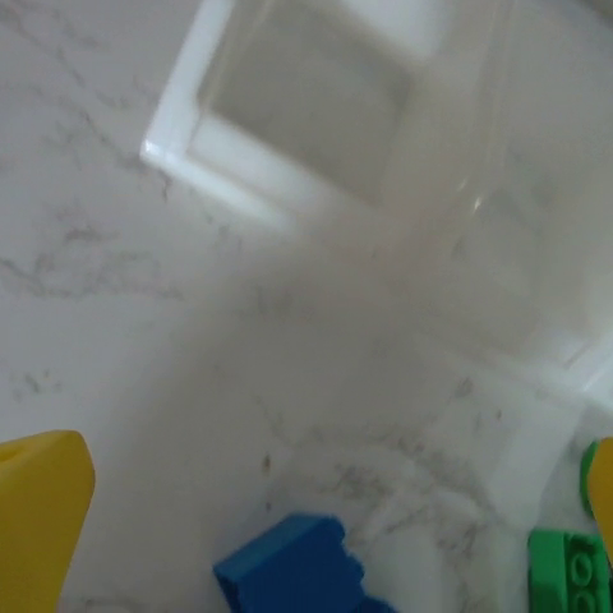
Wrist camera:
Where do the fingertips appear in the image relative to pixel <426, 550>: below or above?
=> above
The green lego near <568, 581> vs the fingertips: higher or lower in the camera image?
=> lower
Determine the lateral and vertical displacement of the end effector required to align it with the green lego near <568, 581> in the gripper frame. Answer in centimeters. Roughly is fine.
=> 11 centimeters right, 16 centimeters down
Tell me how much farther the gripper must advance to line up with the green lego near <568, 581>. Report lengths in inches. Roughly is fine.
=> approx. 3 inches
